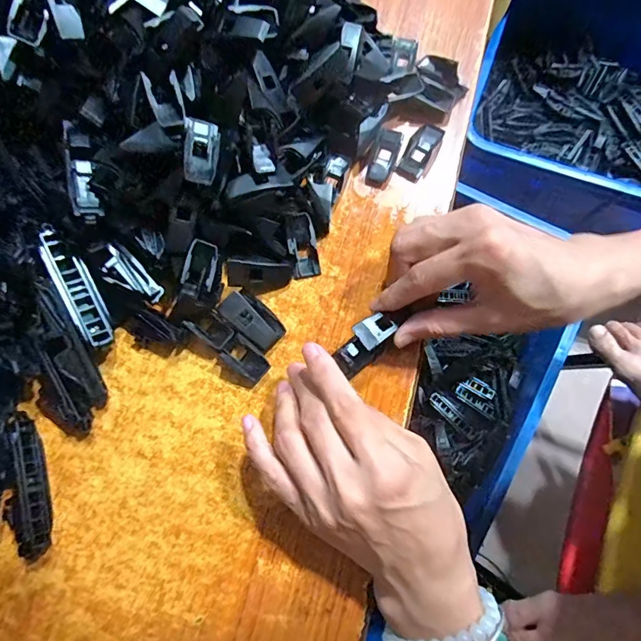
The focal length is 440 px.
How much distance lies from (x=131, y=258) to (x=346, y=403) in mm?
157

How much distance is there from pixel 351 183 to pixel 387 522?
219 mm

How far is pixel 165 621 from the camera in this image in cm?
24.8

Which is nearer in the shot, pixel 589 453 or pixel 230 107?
pixel 230 107

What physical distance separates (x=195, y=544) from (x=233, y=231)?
0.621ft

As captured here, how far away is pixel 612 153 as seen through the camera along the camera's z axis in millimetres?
664

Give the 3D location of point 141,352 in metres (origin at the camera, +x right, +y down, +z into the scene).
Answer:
(-0.117, 0.021, 0.286)

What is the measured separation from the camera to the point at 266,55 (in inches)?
10.60

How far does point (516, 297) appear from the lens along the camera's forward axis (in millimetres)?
220

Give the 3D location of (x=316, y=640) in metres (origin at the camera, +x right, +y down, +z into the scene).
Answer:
(-0.002, 0.179, 0.244)

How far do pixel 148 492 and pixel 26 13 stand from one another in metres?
0.295

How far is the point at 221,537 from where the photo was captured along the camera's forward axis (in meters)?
0.258

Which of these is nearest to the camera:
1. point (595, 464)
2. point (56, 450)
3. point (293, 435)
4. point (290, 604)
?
point (293, 435)

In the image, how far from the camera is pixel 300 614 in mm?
246

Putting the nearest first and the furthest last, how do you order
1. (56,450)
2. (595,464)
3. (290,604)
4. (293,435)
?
(293,435) < (290,604) < (56,450) < (595,464)

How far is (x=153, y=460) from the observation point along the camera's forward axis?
270 mm

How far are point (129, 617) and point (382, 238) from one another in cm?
27.6

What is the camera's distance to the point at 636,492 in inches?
17.35

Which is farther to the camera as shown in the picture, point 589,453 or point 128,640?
point 589,453

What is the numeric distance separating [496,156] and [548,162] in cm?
7.0

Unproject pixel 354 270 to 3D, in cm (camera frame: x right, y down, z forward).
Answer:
(2.3, -3.4, 29.3)

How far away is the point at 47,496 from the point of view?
0.265m

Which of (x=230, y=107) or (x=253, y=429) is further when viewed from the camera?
(x=230, y=107)
